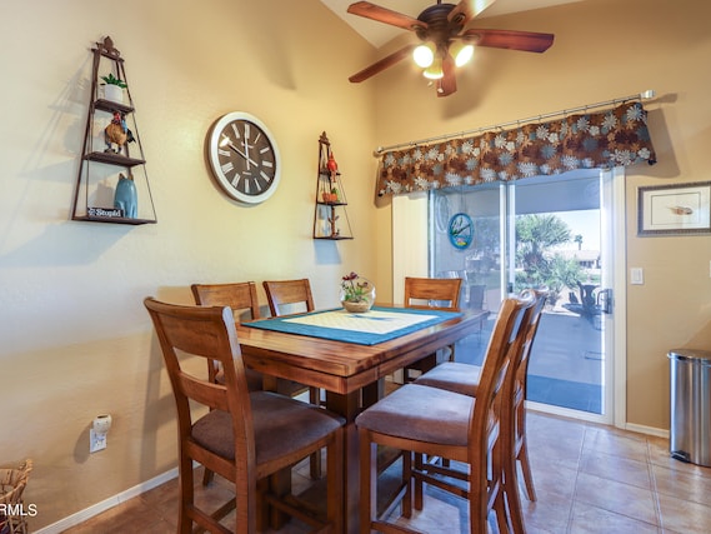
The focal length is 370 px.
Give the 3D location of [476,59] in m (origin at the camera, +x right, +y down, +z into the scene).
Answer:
(1.06, -1.83, 3.25)

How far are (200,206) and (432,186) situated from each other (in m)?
2.04

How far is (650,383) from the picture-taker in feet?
8.58

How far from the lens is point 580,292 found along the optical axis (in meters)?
2.92

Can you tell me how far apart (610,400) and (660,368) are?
0.40 meters

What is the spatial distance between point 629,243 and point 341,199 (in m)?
2.25

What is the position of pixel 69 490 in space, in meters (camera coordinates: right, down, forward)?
(-1.32, 1.03, 1.66)

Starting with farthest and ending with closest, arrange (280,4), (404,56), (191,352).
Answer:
(280,4)
(404,56)
(191,352)

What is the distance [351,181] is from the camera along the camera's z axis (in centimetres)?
354

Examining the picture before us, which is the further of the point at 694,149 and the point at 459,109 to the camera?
the point at 459,109

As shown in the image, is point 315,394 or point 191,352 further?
point 315,394

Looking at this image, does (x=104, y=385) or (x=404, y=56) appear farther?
(x=404, y=56)

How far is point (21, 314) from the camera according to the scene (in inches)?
60.4

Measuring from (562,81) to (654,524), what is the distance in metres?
2.88

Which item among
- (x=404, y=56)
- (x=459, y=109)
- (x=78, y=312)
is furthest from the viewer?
(x=459, y=109)

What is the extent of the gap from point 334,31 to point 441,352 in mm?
2926

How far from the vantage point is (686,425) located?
2.27 m

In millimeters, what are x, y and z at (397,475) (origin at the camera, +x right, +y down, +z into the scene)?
(240, 1193, 2102)

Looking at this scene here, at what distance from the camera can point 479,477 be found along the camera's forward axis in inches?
48.1

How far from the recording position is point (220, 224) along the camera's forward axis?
92.6 inches

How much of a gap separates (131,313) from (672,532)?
2764mm

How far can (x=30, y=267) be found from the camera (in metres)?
1.56

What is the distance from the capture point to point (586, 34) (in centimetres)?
280
